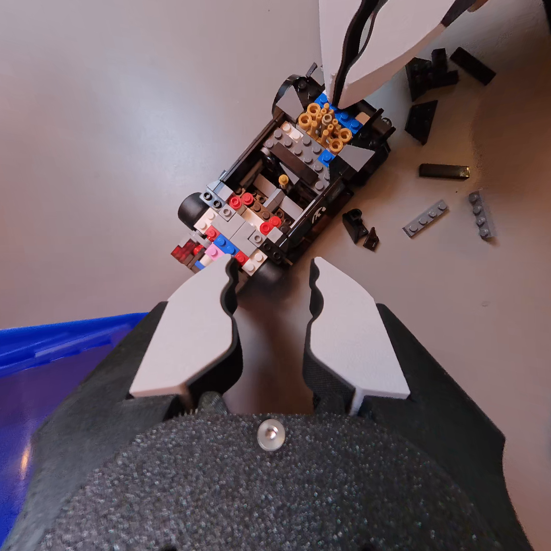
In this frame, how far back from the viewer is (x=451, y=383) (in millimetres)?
64

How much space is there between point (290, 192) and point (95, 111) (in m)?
0.16

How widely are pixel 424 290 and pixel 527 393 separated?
95 millimetres

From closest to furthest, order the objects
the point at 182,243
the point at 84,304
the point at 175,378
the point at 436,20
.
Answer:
the point at 175,378 < the point at 436,20 < the point at 182,243 < the point at 84,304

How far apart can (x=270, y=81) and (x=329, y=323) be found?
7.18 inches

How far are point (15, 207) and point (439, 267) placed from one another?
1.026 ft

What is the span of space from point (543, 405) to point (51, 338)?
278 millimetres

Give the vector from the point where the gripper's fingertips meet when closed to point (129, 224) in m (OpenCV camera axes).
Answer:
(-0.107, -0.028, 0.027)

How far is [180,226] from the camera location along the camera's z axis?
0.554 ft

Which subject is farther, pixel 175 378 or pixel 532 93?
pixel 532 93

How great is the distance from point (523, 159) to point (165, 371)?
0.25 m

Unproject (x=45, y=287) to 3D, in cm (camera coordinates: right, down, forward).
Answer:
(-17.1, 0.9, 17.1)

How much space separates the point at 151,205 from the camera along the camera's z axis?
0.558 ft

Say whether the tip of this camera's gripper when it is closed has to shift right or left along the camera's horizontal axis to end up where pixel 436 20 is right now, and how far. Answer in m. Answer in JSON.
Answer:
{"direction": "right", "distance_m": 0.063}

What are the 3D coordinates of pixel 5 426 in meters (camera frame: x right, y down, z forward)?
(-0.196, 0.109, 0.167)

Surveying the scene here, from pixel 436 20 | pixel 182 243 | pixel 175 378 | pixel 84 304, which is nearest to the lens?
pixel 175 378

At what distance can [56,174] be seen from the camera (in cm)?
17.4

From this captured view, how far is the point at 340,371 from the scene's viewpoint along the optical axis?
2.61 inches

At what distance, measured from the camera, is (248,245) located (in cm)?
14.1

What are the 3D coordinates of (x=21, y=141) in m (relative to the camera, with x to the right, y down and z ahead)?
(-0.193, -0.102, 0.176)

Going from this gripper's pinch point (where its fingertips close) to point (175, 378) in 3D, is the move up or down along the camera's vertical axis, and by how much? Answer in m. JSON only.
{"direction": "down", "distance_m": 0.038}

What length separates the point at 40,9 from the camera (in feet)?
0.58

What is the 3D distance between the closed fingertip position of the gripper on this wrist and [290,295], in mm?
33

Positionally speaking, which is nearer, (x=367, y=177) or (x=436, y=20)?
(x=436, y=20)

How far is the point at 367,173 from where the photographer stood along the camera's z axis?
14.5 cm

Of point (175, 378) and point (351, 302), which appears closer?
point (175, 378)

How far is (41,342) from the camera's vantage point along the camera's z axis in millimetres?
88
